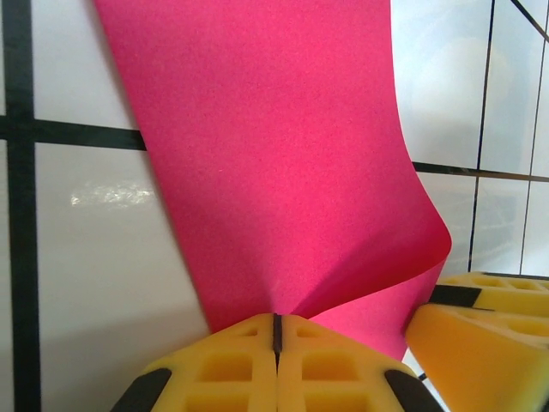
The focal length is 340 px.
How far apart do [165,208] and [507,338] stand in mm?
92

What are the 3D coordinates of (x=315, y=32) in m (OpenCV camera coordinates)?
(0.012, -0.050, 0.096)

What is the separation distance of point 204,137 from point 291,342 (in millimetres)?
50

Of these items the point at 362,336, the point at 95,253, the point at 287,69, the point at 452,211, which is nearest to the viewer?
the point at 95,253

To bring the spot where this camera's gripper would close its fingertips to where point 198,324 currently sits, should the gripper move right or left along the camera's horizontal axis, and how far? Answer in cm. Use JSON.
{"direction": "left", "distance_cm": 2.0}

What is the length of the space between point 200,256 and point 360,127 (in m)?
0.068

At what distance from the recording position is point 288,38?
0.090 meters

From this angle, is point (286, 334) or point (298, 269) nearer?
point (286, 334)

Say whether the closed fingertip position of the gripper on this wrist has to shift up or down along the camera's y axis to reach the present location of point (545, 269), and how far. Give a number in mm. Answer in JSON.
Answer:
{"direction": "down", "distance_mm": 22}

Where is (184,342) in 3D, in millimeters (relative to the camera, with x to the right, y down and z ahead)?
(-21, 32, 81)

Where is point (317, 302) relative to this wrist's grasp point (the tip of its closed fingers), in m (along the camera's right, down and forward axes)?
(0.013, -0.005, 0.013)

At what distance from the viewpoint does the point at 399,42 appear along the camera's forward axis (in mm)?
126

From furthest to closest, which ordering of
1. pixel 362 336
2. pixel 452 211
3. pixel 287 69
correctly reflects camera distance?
pixel 452 211 > pixel 362 336 > pixel 287 69

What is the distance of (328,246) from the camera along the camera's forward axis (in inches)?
4.22

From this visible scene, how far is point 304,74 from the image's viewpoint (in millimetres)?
95

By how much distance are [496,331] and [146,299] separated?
91 millimetres

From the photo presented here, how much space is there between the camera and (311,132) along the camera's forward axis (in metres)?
0.099

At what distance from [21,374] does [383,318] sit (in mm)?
101

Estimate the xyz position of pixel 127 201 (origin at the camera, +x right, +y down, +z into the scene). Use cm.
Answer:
(-3.0, -0.1, 7.0)

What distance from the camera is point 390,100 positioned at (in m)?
0.122

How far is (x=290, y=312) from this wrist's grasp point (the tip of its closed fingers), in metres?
0.008

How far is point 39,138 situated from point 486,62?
20.6cm

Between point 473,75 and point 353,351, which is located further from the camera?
point 473,75

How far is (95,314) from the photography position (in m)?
0.068

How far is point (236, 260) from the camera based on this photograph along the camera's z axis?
87mm

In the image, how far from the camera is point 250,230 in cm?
8.9

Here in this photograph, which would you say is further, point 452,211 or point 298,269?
point 452,211
